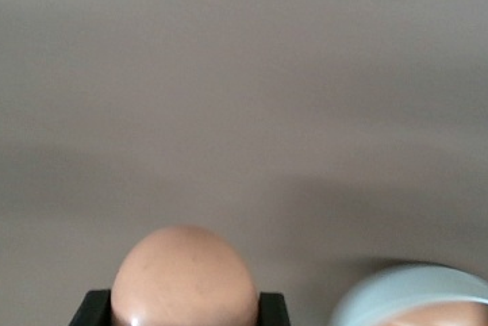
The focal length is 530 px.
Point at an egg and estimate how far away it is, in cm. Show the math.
Position in the image: (184, 294)
Edges: (112, 317), (257, 317)
Size in pixels = 257 - 112 = 145 px
Real size ~ 4.0 cm
Depth = focal length * real size / size in pixels = 530 * 4.0 / 145 = 14.6 cm
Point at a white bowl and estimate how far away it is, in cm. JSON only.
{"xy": [400, 290], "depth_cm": 27.4}
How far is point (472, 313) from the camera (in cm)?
26.5
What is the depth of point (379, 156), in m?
0.274
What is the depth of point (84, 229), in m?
0.301
